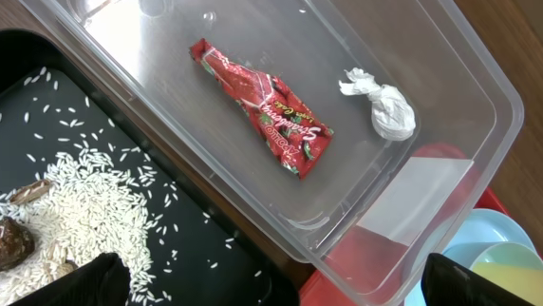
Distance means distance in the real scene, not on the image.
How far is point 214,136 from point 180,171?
0.039m

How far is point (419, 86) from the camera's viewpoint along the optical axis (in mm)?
275

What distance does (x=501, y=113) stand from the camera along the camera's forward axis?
0.216 meters

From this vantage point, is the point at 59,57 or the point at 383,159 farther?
the point at 383,159

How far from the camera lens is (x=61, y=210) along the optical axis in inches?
8.53

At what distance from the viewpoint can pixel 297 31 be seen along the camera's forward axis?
0.278 meters

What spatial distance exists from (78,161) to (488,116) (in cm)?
30.2

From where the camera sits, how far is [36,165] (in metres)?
0.215

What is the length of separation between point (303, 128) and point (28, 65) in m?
0.204

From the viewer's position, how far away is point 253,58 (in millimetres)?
266

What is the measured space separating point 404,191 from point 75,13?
285 millimetres

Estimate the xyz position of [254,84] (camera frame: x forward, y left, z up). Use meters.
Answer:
(0.251, 0.013, 0.056)

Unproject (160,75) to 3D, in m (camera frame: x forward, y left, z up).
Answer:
(0.244, 0.087, 0.061)

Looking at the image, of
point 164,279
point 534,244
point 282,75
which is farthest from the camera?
point 534,244

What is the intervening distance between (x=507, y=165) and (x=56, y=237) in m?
0.447

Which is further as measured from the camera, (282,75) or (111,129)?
(282,75)

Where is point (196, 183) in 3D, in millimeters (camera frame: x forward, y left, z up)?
(245, 59, -25)

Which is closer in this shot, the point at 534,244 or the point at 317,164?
the point at 317,164

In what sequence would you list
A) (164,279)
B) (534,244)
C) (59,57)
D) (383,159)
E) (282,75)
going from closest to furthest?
(59,57) → (164,279) → (282,75) → (383,159) → (534,244)

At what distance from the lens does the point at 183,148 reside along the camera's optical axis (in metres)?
0.242

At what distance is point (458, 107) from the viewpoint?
0.816 feet

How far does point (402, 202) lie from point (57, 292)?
0.224 metres

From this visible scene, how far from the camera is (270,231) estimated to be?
25.9 cm
